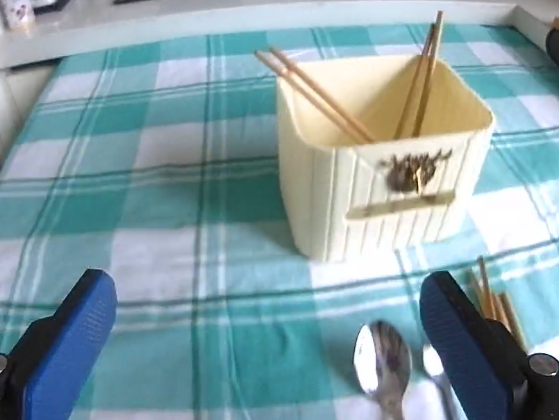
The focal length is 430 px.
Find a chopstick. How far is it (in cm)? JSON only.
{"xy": [301, 89], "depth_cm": 36.2}
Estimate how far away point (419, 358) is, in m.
0.286
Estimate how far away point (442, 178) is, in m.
0.315
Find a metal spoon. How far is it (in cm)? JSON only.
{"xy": [382, 356], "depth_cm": 27.3}
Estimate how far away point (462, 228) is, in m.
0.382
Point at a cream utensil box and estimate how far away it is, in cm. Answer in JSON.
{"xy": [355, 199], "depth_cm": 31.4}
